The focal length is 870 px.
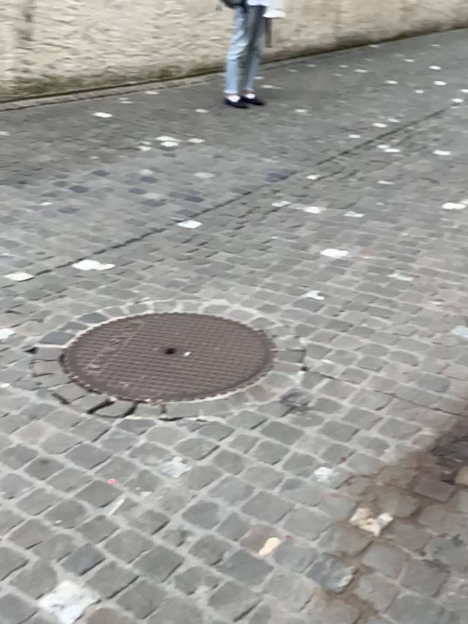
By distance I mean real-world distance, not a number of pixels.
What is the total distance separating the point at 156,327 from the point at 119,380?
0.42 m

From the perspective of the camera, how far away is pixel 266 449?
2.48 meters

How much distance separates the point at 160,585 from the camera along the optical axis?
6.41 feet

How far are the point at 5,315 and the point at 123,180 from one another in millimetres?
1863

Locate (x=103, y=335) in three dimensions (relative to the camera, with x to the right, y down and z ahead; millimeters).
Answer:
(-466, 85, 3111)

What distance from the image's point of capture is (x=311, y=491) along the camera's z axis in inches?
90.6

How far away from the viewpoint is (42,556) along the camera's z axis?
201cm

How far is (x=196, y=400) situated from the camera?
2.72 m

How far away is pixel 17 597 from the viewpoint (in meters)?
1.88

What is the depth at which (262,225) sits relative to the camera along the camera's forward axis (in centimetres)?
438

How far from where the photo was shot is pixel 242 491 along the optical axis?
2.29 m

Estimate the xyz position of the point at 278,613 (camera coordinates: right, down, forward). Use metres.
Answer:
(0.10, 0.66, 1.89)

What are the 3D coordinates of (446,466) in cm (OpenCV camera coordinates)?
(60, 43, 241)

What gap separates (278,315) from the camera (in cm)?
335
